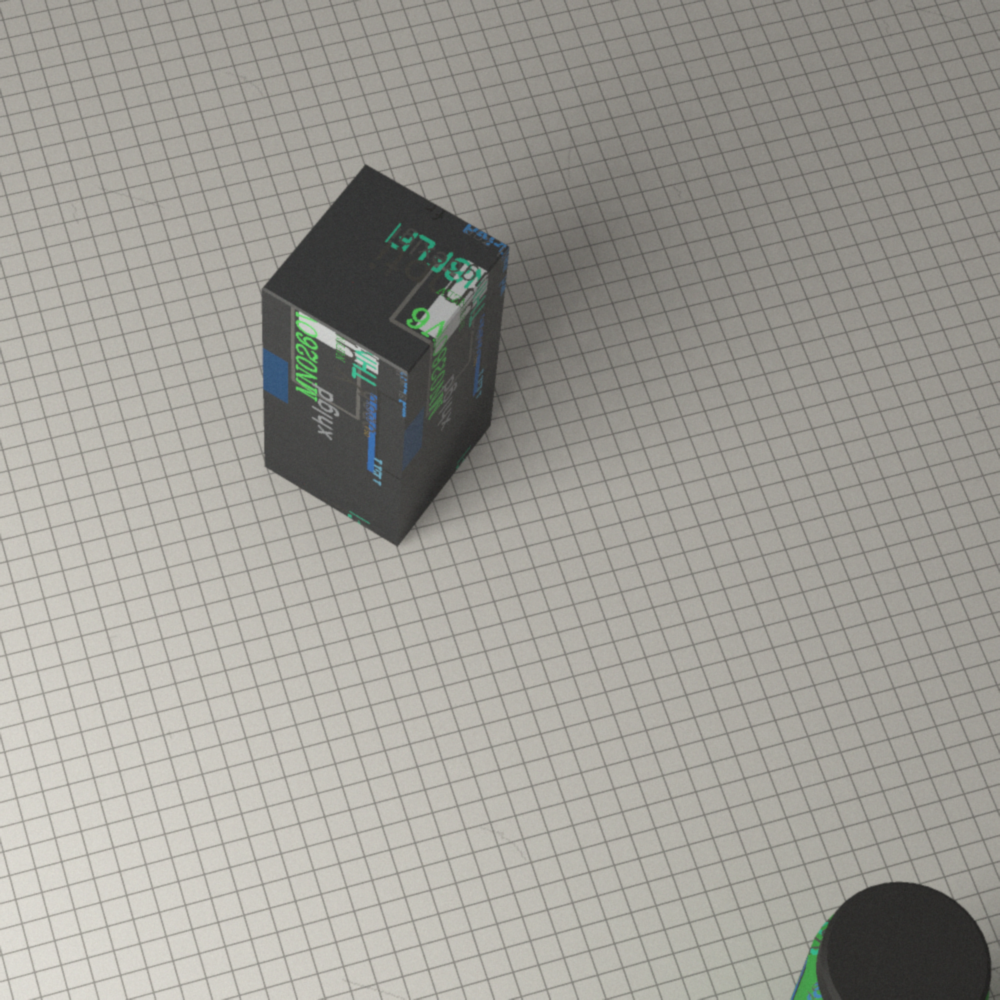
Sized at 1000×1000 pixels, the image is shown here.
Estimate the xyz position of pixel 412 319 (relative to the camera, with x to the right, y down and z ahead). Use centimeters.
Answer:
(-3.2, -6.7, 118.0)

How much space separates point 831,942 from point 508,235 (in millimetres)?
385

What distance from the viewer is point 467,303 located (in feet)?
3.900

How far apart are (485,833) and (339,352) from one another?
195 mm

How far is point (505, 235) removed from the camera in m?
1.362

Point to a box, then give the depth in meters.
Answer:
[381,353], 1.172 meters

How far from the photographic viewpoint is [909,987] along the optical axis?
1.101 m

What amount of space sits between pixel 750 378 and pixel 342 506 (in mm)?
183

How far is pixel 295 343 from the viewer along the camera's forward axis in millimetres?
1201

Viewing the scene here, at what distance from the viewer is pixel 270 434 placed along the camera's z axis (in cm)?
127.4

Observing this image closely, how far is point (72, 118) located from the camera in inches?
54.29

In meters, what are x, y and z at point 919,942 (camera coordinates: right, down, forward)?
(0.146, 0.154, 1.109)

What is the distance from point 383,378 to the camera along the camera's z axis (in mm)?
1182

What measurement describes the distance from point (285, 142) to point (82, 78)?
9.4 centimetres

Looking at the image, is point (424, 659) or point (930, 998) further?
point (424, 659)

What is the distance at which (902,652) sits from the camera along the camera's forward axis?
4.187 ft

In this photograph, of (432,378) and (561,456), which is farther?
(561,456)

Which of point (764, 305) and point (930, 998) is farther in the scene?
point (764, 305)
